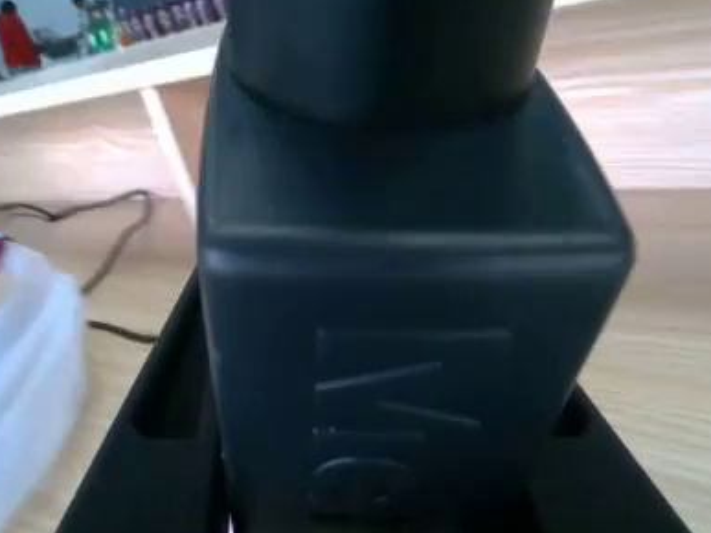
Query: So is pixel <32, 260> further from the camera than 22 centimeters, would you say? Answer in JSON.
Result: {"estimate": true}
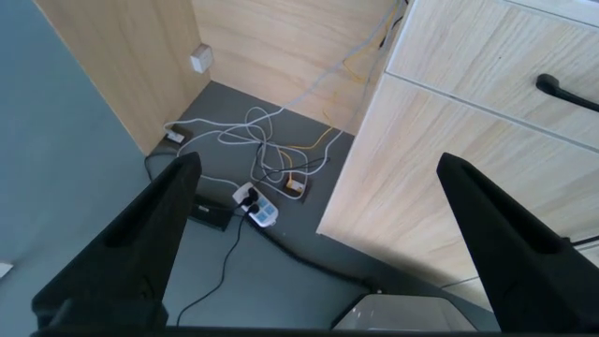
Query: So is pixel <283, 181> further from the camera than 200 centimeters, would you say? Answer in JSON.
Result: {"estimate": false}
